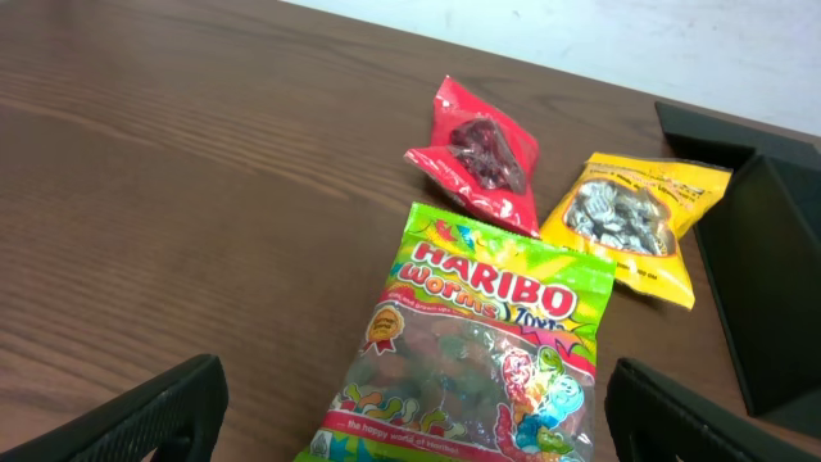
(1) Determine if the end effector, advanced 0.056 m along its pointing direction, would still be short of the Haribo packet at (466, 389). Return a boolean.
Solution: true
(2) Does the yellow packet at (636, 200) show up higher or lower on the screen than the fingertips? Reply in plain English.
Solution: The yellow packet at (636, 200) is higher in the shot.
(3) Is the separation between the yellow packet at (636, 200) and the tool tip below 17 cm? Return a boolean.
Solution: false
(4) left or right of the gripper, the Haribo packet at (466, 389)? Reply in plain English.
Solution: In this image, the Haribo packet at (466, 389) sits on the gripper's right.
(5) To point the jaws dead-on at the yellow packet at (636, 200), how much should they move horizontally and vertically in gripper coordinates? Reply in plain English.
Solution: To line the gripper up with the yellow packet at (636, 200) in its own frame, it should move 0.172 m to the right and 0.047 m down.
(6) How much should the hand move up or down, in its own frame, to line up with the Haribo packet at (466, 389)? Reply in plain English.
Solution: For the arm to point straight at the Haribo packet at (466, 389), its up/down shift in the gripper's own frame is 0.094 m down.
